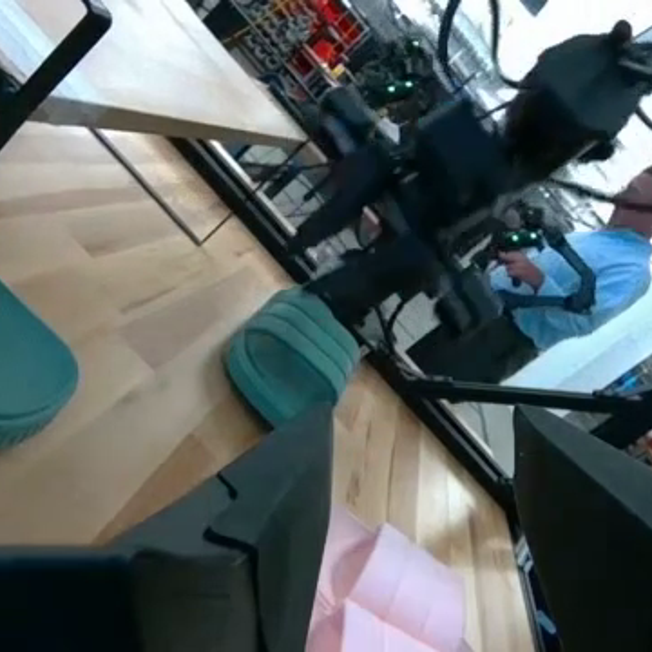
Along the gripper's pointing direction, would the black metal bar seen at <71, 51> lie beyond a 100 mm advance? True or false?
False.
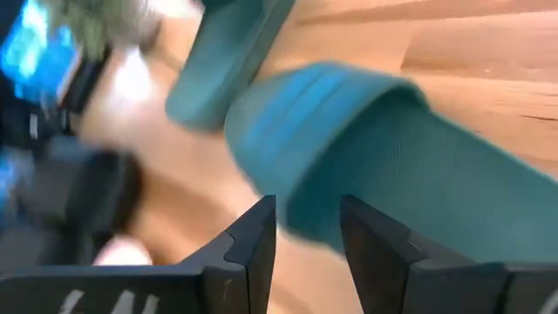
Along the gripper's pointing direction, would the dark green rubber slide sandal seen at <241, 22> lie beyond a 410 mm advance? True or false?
False.
